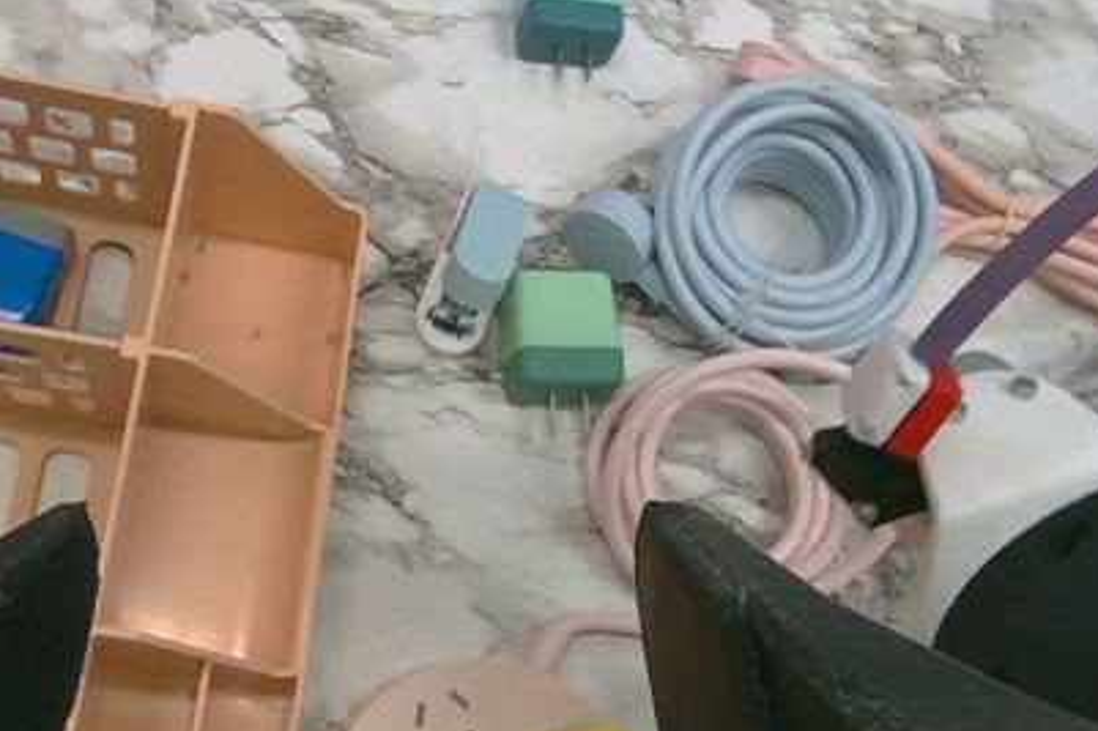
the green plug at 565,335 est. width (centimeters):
4.5
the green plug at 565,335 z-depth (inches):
17.1
